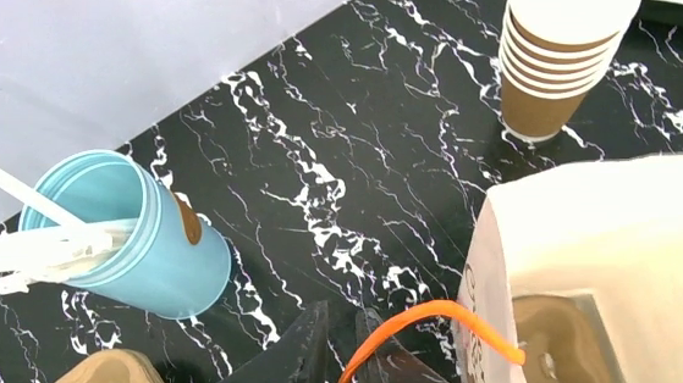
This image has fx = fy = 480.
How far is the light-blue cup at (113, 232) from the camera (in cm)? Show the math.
Real size ≈ 18.0 cm
Edges: (44, 176), (205, 308)
Size in the image = √((205 - 44)² + (308 - 176)²) = 208 px
Depth = focal length × real size / size in the image = 480 × 18.0 / 208 = 41.5 cm
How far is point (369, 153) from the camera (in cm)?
50.2
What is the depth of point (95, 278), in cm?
34.3
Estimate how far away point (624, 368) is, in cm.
34.6
